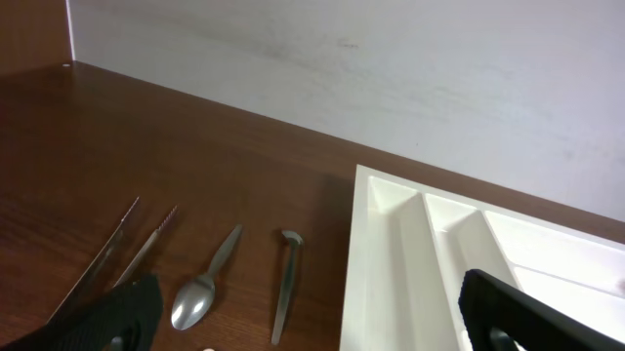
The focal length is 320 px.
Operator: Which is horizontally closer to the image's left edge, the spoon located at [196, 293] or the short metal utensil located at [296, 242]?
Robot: the spoon
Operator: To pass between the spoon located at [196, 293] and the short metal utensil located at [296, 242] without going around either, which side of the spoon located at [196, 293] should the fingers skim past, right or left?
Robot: right
